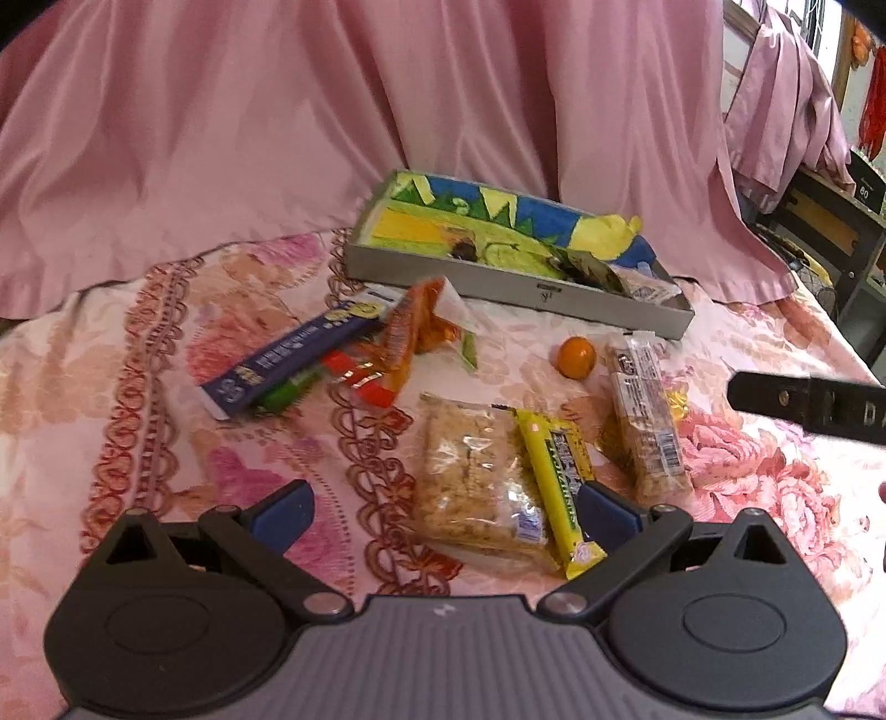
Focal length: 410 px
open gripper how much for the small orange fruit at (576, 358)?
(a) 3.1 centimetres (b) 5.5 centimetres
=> (a) 3.1 centimetres
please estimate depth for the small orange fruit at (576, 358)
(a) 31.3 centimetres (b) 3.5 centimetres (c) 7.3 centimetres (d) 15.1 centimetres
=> (a) 31.3 centimetres
